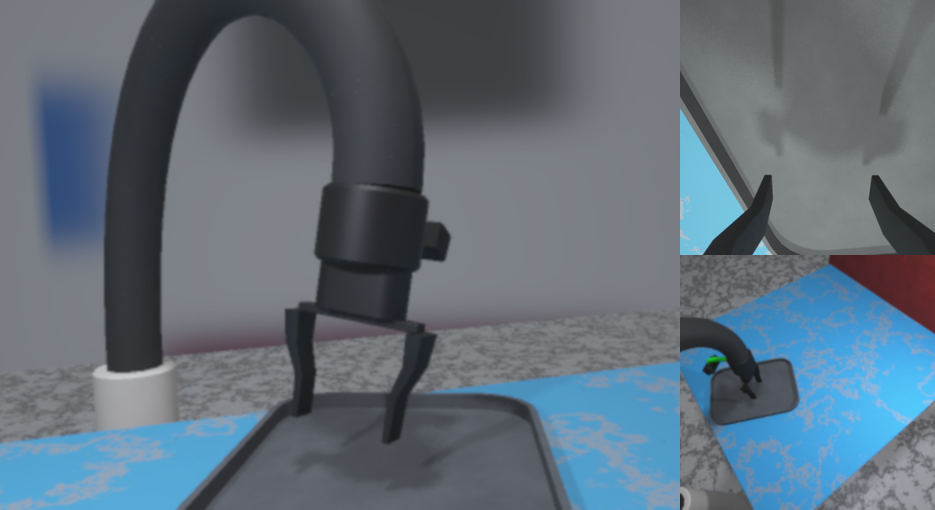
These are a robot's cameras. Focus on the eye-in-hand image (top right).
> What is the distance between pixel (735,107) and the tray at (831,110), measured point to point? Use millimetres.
72 mm.
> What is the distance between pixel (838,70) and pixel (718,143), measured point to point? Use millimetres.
111 mm.
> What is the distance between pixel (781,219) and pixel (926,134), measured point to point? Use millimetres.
154 mm.
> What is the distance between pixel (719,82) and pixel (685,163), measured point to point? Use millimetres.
95 mm.
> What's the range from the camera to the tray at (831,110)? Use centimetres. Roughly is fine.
15 cm.
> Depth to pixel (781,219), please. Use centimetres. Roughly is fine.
21 cm.
